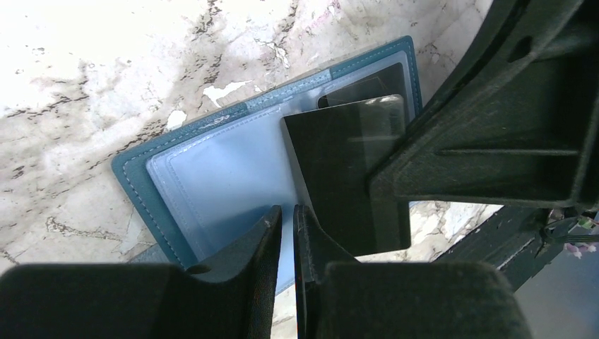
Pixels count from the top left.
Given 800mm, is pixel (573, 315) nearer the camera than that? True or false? True.
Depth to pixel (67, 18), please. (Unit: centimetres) 9.8cm.
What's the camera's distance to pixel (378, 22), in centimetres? 15.6cm.
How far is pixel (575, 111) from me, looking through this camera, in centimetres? 11.0cm.
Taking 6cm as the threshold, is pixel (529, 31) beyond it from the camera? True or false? True.
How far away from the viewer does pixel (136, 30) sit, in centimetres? 10.8cm.
